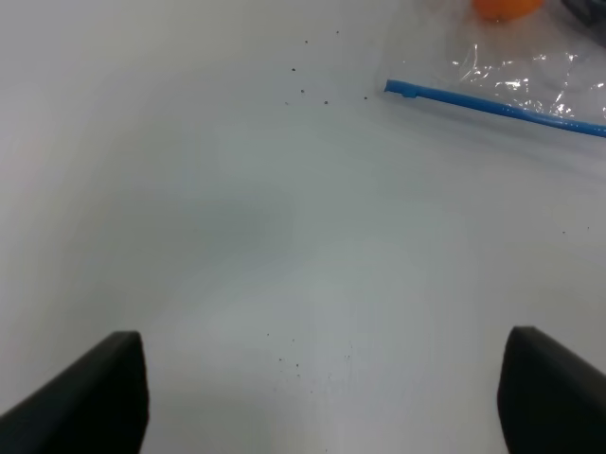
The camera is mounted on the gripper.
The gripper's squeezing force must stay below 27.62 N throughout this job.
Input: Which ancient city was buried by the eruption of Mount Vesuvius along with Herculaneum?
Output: The city of Pompeii was buried in the eruption of 79 AD.
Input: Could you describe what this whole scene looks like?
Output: A pale, mostly bare surface with a few small dark specks fills the view. At the top right is part of a clear plastic bag with a blue strip along its edge, and something orange and something dark show there too. Two dark, blurry gripper fingers poke in at the bottom corners.
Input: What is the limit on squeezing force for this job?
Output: The squeezing force must stay below 27.62 N.
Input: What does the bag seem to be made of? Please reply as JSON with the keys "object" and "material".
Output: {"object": "bag", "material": "clear plastic"}
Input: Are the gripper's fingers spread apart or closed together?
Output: Spread wide apart
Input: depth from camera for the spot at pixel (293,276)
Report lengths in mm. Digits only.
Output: 397
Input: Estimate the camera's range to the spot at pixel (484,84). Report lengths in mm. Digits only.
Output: 498
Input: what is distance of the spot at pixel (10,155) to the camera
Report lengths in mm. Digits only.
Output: 439
